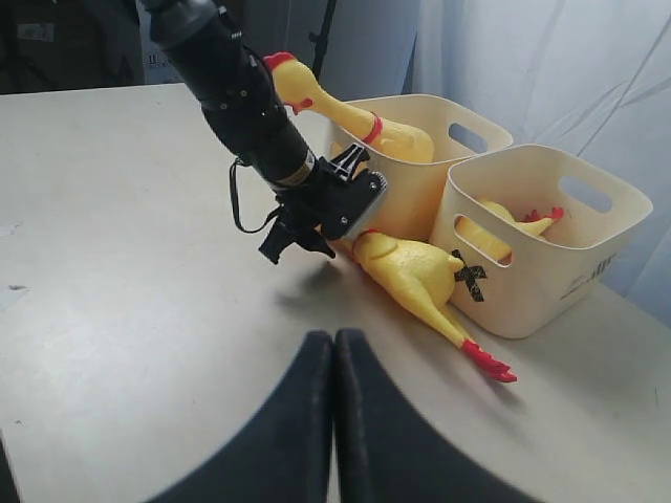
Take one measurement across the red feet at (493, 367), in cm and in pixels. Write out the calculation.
Actual size ~ 6.4 cm
Edges: (462, 345), (514, 382)
Size in pixels = sqrt((514 - 462)**2 + (382 - 345)**2) = 64 px
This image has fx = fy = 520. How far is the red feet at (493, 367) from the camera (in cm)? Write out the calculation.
Distance = focal length * actual size / size in pixels = 520 * 6.4 / 64 = 52.0 cm
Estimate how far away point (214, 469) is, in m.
0.066
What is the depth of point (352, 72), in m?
1.463
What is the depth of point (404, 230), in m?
0.650
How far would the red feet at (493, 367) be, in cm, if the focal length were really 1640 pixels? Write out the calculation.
Distance = focal length * actual size / size in pixels = 1640 * 6.4 / 64 = 164.0 cm
